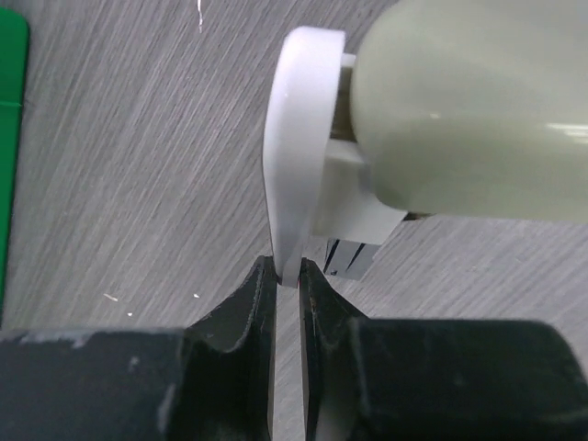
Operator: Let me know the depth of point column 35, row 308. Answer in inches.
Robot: roughly 10 inches
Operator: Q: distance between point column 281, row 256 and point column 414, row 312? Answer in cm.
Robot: roughly 11 centimetres
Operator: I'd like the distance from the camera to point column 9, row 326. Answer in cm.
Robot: roughly 28 centimetres
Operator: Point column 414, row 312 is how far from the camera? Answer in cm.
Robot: roughly 18 centimetres
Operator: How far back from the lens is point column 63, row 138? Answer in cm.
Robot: roughly 22 centimetres
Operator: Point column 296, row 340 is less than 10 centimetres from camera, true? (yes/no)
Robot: no
